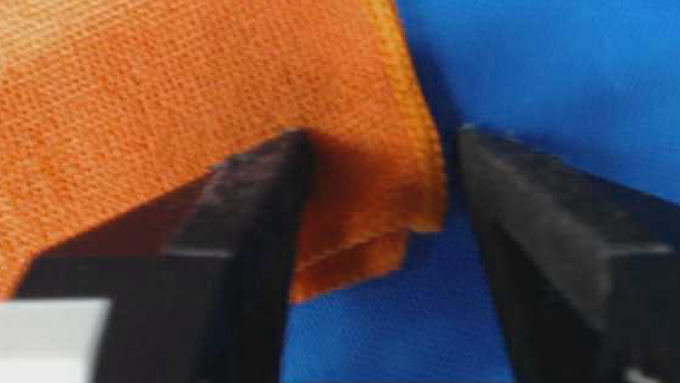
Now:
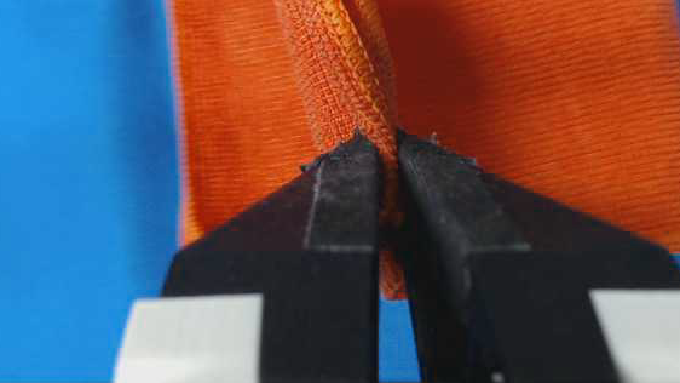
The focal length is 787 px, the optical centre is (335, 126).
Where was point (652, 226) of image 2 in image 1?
out of view
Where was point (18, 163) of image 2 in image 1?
out of view
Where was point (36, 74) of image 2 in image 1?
out of view
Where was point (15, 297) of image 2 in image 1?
out of view
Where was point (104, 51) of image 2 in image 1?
out of view
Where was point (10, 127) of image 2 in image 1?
out of view
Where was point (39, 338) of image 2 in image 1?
out of view
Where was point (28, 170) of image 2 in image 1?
out of view
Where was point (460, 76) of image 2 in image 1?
out of view
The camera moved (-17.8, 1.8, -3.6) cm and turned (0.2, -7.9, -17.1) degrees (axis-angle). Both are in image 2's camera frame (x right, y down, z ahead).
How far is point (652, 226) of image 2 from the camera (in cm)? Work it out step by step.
Match in image 1: out of view, so can't triangulate
Depth ≈ 19.8 cm
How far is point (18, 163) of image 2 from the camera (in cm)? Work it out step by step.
Match in image 1: out of view, so can't triangulate
Depth ≈ 24.3 cm
